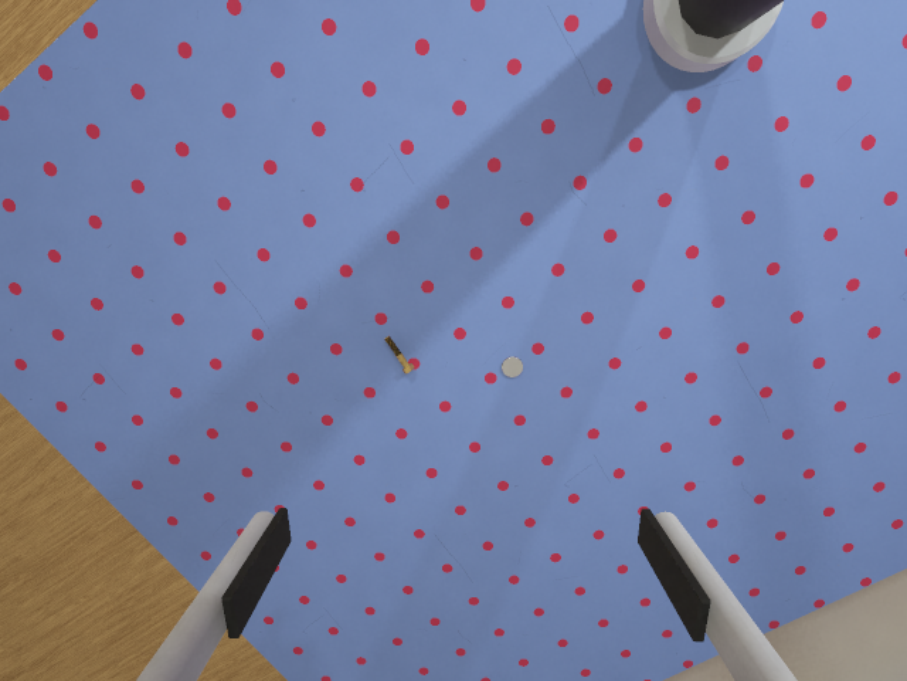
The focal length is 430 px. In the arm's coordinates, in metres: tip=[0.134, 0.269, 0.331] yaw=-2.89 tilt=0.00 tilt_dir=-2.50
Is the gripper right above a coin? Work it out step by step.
Coin: at (512, 366)
Going straight down, the gripper lands at: (460, 319)
Gap right in the picture ≈ 0.045 m
Gap up in the picture ≈ -0.042 m
Picture right, in the arm's axes = (cos(yaw), sin(yaw)) = (cos(-2.89), sin(-2.89)) = (-0.969, -0.249)
Picture up, in the arm's axes = (-sin(yaw), cos(yaw)) = (0.249, -0.969)
Move = gap right × picture right + gap up × picture up = 0.045 × (-0.969, -0.249) + (-0.042) × (0.249, -0.969) = (-0.054, 0.029) m
Target = tip + move = (0.134, 0.269) + (-0.054, 0.029) = (0.080, 0.298) m
Length of the move = √((-0.054)² + 0.029²) = 0.061 m
Lined up (within 0.02 m)? 0.061 ≥ 0.02, so no
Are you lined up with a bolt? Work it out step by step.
Bolt: at (400, 355)
Going straight down, the gripper lands at: (460, 319)
Gap right in the picture ≈ -0.053 m
Gap up in the picture ≈ -0.030 m
Picture right, in the arm's axes = (cos(yaw), sin(yaw)) = (cos(-2.89), sin(-2.89)) = (-0.969, -0.249)
Picture up, in the arm's axes = (-sin(yaw), cos(yaw)) = (0.249, -0.969)
Move = gap right × picture right + gap up × picture up = -0.053 × (-0.969, -0.249) + (-0.030) × (0.249, -0.969) = (0.044, 0.042) m
Target = tip + move = (0.134, 0.269) + (0.044, 0.042) = (0.178, 0.311) m
Length of the move = √(0.044² + 0.042²) = 0.061 m
Lined up (within 0.02 m)? 0.061 ≥ 0.02, so no
